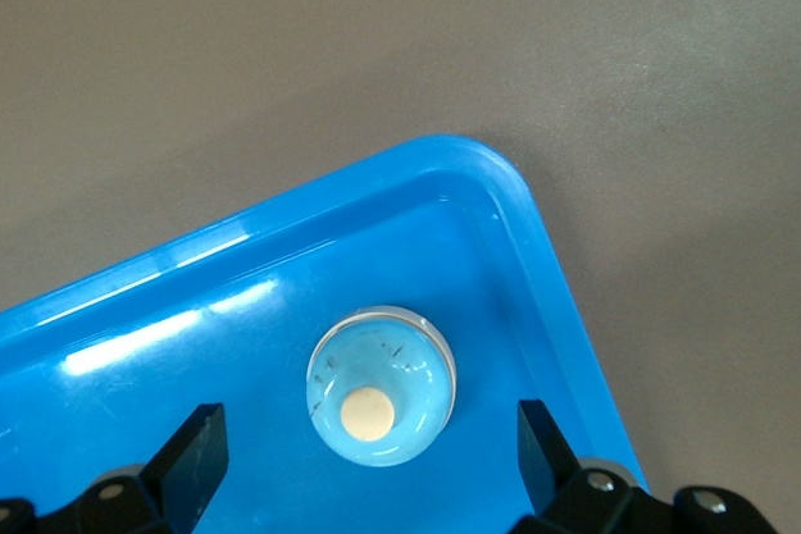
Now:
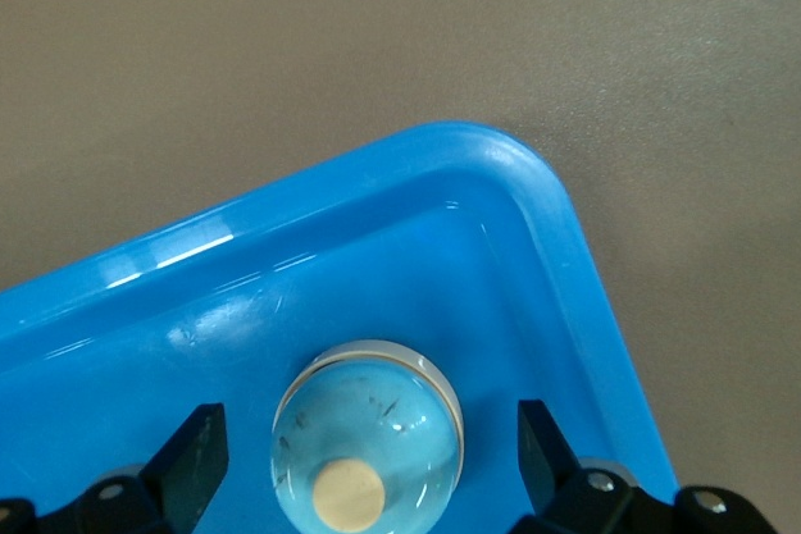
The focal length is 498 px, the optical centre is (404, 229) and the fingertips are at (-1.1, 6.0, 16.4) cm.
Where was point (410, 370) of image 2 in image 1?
[414, 327]
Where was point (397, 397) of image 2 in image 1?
[403, 344]
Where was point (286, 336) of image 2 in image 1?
[315, 304]
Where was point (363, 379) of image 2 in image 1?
[377, 331]
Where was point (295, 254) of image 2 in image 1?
[317, 240]
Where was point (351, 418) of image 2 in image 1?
[368, 359]
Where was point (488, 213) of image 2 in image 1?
[473, 205]
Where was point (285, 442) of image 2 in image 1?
[318, 378]
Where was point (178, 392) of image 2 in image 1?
[232, 349]
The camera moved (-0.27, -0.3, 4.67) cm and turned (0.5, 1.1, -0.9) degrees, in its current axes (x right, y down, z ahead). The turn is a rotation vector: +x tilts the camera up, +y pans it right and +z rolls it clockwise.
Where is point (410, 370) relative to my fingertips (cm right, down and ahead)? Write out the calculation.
Same point in image 1: (414, 327)
Lens distortion: small
Corrected for the turn = (414, 327) rotated by (-0.5, -1.1, 0.9) degrees = (403, 332)
Parallax in y = 332 - 370 = -38 px
Pixels from centre = 332 - 229 = 103 px
Depth = (focal length * move down - pixels from centre * move ahead) / parallax = (498 * (-0.3) - 103 * 4.67) / (-38) = (-149.4 - 481.01) / (-38) = -630.41 / (-38) = 16.6 cm
Right of the camera = (x - centre x) * depth / focal length = (410 - 404) * 16.6 / 498 = 0.2 cm
Down from the camera = (y - centre y) * depth / focal length = (370 - 229) * 16.6 / 498 = 4.7 cm
From the fingertips = (right, down, depth) - fingertips = (0.2, 4.7, 16.6) - (-1.1, 6.0, 16.4) = (1.3, -1.3, 0.2) cm
If I closed now, would that point be between the fingertips? maybe
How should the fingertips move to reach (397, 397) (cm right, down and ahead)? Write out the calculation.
Same point in image 1: (403, 344)
Lens distortion: small
Corrected for the turn = (403, 344) rotated by (-0.5, -1.1, 0.9) degrees = (392, 349)
Parallax in y = 349 - 397 = -48 px
Pixels from centre = 349 - 229 = 120 px
Depth = (focal length * move down - pixels from centre * move ahead) / parallax = (498 * (-0.3) - 120 * 4.67) / (-48) = (-149.4 - 560.4) / (-48) = -709.8 / (-48) = 14.8 cm
Right of the camera = (x - centre x) * depth / focal length = (397 - 404) * 14.8 / 498 = -0.2 cm
Down from the camera = (y - centre y) * depth / focal length = (397 - 229) * 14.8 / 498 = 5.0 cm
From the fingertips = (right, down, depth) - fingertips = (-0.2, 5.0, 14.8) - (-1.1, 6.0, 16.4) = (0.9, -1.0, -1.6) cm
If I closed now, would that point be between the fingertips? maybe
